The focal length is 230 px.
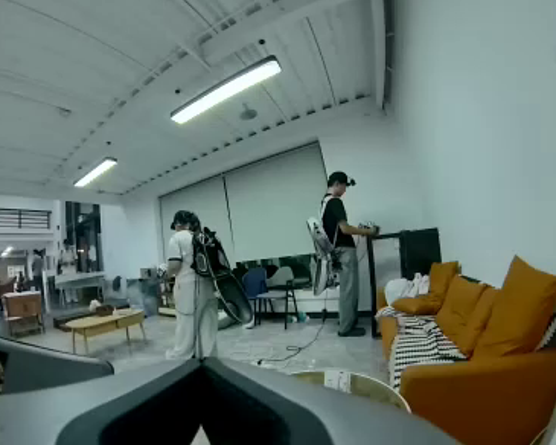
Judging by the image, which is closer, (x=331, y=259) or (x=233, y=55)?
(x=233, y=55)

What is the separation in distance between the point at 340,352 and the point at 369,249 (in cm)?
99.3

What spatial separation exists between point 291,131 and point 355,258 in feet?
6.465

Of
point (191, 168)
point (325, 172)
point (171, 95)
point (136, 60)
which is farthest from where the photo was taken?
point (191, 168)

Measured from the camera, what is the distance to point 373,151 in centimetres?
297.1

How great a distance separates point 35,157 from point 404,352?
14.978 ft

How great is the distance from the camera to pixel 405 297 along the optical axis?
72.15 inches

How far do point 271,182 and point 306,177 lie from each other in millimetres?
553

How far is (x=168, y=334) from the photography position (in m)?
2.643

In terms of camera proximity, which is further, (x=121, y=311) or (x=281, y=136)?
(x=281, y=136)

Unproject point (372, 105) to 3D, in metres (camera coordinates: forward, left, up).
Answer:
(2.971, -1.294, 1.508)

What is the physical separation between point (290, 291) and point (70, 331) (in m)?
3.587

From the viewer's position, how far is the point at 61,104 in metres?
1.559

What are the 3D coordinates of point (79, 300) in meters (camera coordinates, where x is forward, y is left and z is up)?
(3.855, 4.579, -1.852)

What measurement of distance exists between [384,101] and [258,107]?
1635 mm

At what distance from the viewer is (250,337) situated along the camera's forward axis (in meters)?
2.533

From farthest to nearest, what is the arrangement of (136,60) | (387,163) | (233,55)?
(387,163), (233,55), (136,60)

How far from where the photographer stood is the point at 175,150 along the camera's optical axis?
11.010ft

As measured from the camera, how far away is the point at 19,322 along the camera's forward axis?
6.443ft

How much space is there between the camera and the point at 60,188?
10.174 feet

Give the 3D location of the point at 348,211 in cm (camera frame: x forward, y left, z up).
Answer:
(306.8, -90.2, 15.0)

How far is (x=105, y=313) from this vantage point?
2.018 metres

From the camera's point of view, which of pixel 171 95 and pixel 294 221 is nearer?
pixel 171 95
